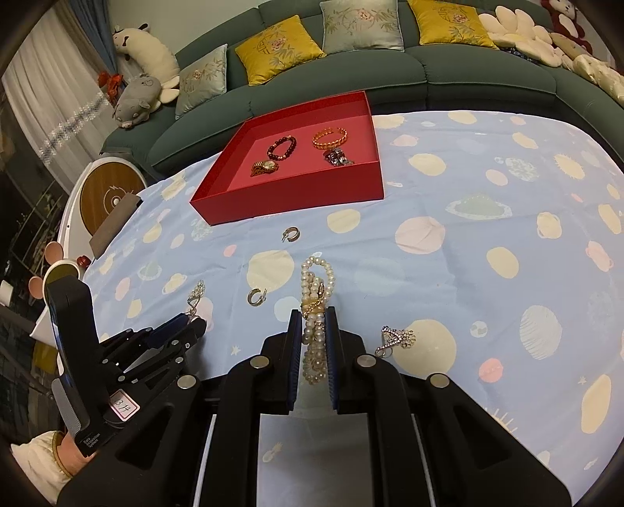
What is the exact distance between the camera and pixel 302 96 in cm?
77.1

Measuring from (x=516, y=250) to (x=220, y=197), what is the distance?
12.67 inches

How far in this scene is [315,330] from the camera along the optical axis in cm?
12.4

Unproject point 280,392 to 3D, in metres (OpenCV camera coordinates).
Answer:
(-0.010, 0.043, 0.065)

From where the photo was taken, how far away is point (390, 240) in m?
0.21

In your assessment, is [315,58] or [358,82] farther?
[315,58]

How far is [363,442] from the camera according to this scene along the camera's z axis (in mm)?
123

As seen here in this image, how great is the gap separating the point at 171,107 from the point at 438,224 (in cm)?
169.7

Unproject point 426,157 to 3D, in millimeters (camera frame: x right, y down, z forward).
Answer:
(145, -121, 265)

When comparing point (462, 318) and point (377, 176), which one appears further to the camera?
point (377, 176)

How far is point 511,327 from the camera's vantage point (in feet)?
0.42

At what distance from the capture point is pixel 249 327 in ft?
0.68

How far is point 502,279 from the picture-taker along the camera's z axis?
0.502 feet

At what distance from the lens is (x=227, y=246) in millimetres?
282

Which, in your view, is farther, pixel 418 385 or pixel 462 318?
pixel 462 318

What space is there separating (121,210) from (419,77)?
107.7 centimetres

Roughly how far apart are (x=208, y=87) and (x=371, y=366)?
4.901 ft
